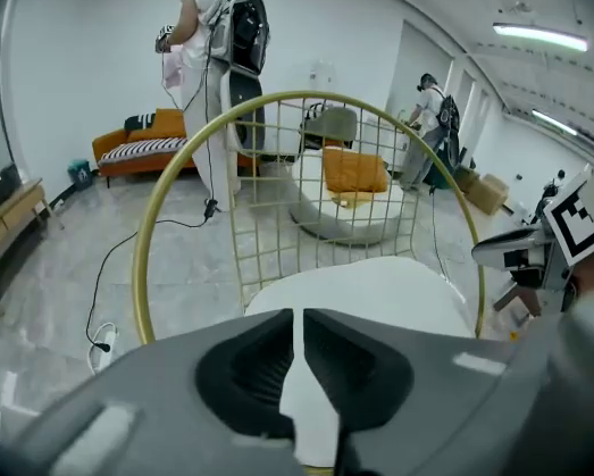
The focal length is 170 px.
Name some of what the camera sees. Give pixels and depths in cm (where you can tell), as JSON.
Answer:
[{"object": "grid backrest", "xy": [303, 180]}, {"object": "cushion", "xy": [383, 286]}, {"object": "orange sofa", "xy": [145, 139], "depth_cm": 134.2}]

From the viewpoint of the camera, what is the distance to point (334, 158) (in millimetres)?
1265

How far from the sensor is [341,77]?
162.9 cm

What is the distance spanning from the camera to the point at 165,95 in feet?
4.16

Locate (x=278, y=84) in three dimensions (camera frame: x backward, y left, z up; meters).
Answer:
(-1.556, 0.198, 1.769)

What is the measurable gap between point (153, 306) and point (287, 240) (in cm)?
81.1

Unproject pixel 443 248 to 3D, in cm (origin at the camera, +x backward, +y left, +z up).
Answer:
(-125.9, -128.2, -10.6)

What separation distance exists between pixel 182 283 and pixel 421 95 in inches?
114.25

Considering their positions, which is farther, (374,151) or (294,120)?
(374,151)

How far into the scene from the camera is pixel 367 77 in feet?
5.46

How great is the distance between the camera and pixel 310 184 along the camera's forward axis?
45.23 inches

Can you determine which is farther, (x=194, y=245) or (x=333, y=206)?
(x=333, y=206)

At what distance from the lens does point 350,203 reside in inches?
45.40

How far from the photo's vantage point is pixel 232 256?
90.7 centimetres

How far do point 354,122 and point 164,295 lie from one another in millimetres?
1748

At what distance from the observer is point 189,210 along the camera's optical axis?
1.15 meters

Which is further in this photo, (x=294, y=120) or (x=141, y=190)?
(x=294, y=120)

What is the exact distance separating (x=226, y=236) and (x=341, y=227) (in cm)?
70.5
